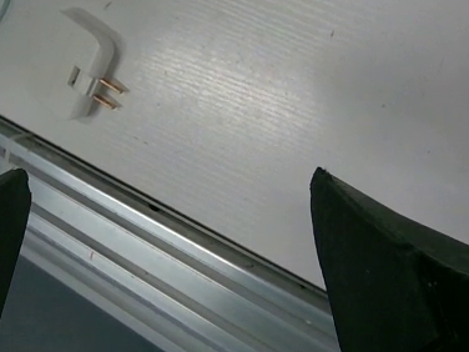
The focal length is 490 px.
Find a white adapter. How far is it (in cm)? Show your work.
Position in the image: (81, 49)
Edge pixels: (67, 9), (88, 113)
Size in the image = sqrt((88 - 67)^2 + (113 - 9)^2) = 106 px
True size: about 7.0 cm
Distance from the camera = focal length * true size / size in the image = 490 * 7.0 / 106 = 32.4 cm
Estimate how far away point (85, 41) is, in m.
0.315
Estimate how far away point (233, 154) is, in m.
0.294
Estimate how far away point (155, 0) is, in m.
0.303
